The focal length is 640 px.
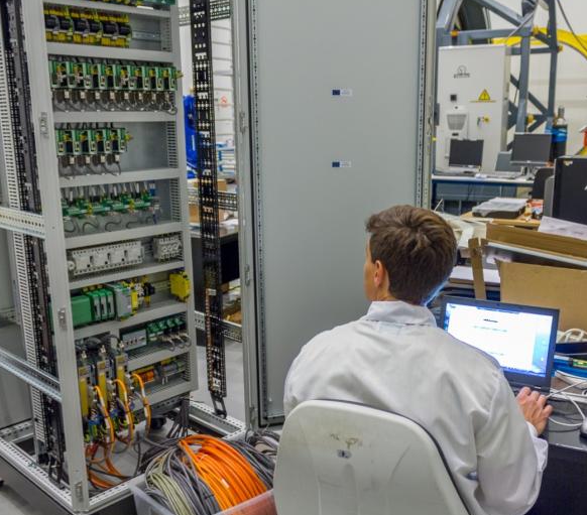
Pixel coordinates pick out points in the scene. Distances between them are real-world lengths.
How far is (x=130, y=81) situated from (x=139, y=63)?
17 cm

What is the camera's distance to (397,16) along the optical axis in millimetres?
2888

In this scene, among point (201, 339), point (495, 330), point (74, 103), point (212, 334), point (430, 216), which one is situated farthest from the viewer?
point (201, 339)

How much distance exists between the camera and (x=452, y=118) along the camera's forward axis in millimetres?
7197

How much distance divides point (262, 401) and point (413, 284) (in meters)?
1.88

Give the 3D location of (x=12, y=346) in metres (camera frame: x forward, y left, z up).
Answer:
(2.91, 1.28, -0.40)

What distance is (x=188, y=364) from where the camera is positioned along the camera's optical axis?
309 centimetres

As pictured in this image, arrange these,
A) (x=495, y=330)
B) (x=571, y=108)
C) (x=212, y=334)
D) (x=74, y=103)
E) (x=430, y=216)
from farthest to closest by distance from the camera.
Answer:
(x=571, y=108)
(x=212, y=334)
(x=74, y=103)
(x=495, y=330)
(x=430, y=216)

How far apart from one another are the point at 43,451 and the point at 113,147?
51.2 inches

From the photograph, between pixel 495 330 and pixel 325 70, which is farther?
pixel 325 70

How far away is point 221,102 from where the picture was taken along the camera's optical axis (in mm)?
8051

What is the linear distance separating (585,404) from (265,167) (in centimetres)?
162

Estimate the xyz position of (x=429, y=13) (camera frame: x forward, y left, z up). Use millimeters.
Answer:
(2908, -621, 1117)

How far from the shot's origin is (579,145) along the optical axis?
329 inches

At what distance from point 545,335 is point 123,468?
199 centimetres

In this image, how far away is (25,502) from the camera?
9.08ft

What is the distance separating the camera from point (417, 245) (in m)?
1.34

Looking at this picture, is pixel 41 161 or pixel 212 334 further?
pixel 212 334

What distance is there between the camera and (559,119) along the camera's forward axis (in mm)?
7043

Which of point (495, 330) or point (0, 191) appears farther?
point (0, 191)

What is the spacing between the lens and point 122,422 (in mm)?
2594

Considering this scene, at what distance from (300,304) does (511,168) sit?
4.57 meters

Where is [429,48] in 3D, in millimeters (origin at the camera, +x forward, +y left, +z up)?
(2952, -630, 970)
